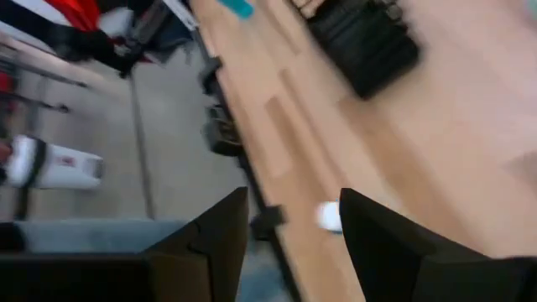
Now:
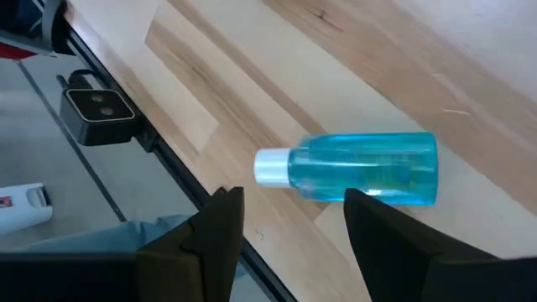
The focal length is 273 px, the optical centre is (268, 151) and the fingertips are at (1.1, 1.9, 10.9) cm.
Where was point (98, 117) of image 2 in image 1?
[225, 138]
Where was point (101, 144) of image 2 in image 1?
[217, 153]
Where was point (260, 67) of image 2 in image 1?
[328, 147]
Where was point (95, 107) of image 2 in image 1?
[224, 132]
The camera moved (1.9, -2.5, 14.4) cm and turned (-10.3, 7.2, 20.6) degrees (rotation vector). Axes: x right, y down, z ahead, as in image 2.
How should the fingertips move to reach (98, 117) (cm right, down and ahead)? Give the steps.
In image 1: (225, 138)
Lens distortion: small
With the camera's turn undone = (225, 138) rotated by (10.3, -7.2, -20.6) degrees = (177, 111)
Shift in x = 177 - 98 = 79 px
Pixels from centre = 177 - 268 = -91 px
Depth = (focal length × move right - pixels from centre × move ahead) / shift = (273 × 1.9 - (-91) × 14.4) / 79 = (518.7 - (-1310.4)) / 79 = 1829.1 / 79 = 23.2 cm
Right of the camera ≈ -14.6 cm
Down from the camera ≈ -3.0 cm
From the fingertips = (right, down, depth) - fingertips = (-14.6, -3.0, 23.2) - (1.1, 1.9, 10.9) = (-15.7, -4.9, 12.3) cm
Would closing now pinch that exact spot? no
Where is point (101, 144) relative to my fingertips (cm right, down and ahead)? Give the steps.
In image 1: (217, 153)
Lens distortion: small
With the camera's turn undone = (217, 153) rotated by (10.3, -7.2, -20.6) degrees = (176, 129)
Shift in x = 176 - 101 = 75 px
Pixels from centre = 176 - 268 = -92 px
Depth = (focal length × move right - pixels from centre × move ahead) / shift = (273 × 1.9 - (-92) × 14.4) / 75 = (518.7 - (-1324.8)) / 75 = 1843.5 / 75 = 24.6 cm
Right of the camera ≈ -15.3 cm
Down from the camera ≈ -0.6 cm
From the fingertips = (right, down, depth) - fingertips = (-15.3, -0.6, 24.6) - (1.1, 1.9, 10.9) = (-16.4, -2.5, 13.7) cm
Would closing now pinch that exact spot? no
